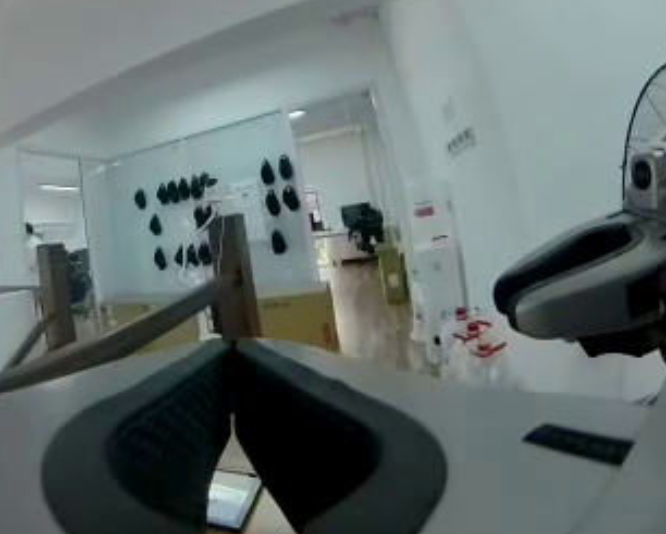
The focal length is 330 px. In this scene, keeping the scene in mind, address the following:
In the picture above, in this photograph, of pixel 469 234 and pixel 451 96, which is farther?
pixel 469 234

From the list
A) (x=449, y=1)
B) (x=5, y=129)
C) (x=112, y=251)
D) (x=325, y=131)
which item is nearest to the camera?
(x=449, y=1)

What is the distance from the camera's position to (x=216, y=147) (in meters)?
3.159

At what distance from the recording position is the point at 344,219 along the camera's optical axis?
6335mm

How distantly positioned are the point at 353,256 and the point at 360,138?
7.382 ft

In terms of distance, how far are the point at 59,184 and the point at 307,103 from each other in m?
3.352

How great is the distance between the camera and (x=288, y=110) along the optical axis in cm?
303.8

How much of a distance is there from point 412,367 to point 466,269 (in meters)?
0.790

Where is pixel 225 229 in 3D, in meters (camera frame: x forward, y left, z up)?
(1.417, 0.474, 0.156)

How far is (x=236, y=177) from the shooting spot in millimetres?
3201

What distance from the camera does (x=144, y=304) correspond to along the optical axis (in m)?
3.173

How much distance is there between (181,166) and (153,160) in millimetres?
411

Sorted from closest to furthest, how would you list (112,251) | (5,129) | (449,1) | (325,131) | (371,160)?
1. (449,1)
2. (5,129)
3. (112,251)
4. (325,131)
5. (371,160)

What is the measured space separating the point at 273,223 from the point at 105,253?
2097mm

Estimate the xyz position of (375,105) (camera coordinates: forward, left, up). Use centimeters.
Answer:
(303.2, -48.0, 152.8)

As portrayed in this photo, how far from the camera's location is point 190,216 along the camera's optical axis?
3319mm

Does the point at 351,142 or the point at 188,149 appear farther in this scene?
the point at 351,142

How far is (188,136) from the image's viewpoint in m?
3.151

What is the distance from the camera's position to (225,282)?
1.337m

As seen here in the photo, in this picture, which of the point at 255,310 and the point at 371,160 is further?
the point at 371,160

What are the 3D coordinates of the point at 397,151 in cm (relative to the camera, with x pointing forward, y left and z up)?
(304.4, -63.7, 104.6)

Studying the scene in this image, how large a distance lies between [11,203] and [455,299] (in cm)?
373.9

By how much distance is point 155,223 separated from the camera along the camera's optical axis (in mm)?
3367
